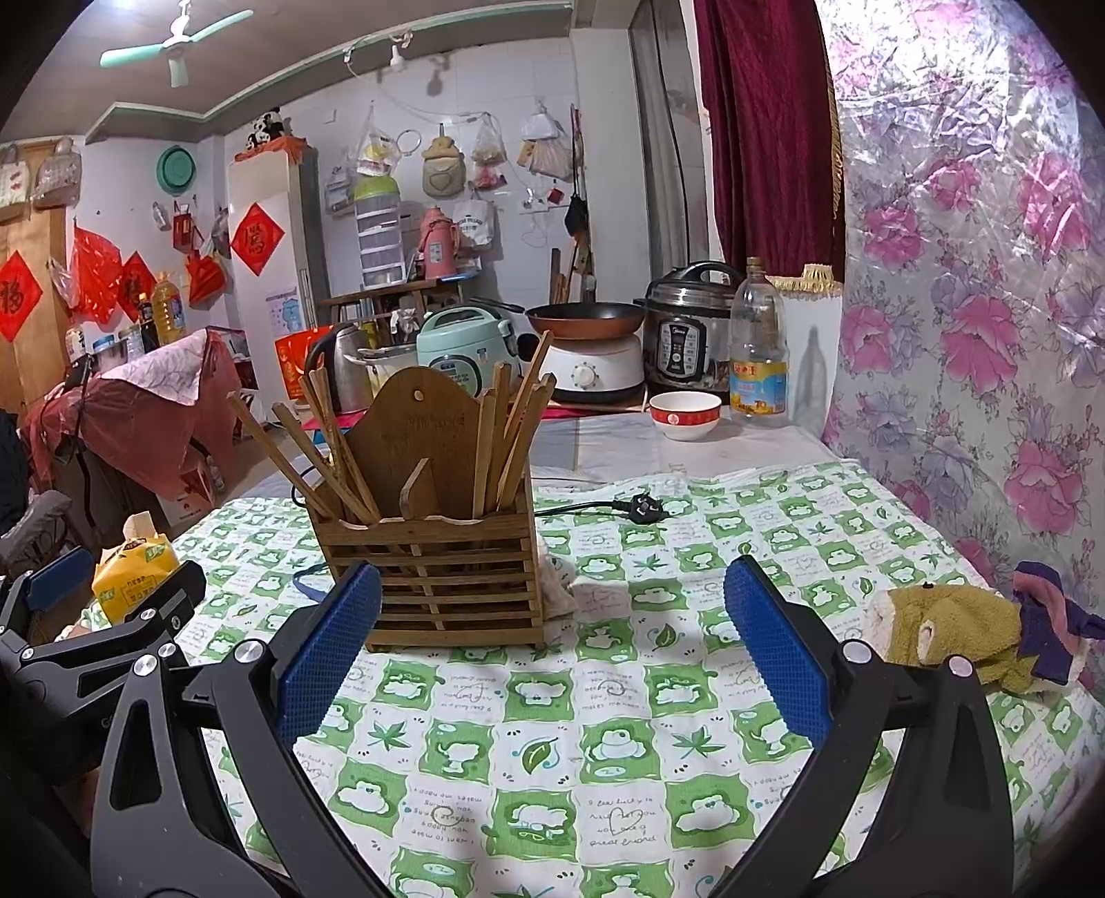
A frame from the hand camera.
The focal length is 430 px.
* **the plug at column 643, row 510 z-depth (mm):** 434
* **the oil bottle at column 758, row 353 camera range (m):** 0.661
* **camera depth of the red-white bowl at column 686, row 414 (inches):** 24.9
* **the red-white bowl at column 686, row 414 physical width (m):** 0.113
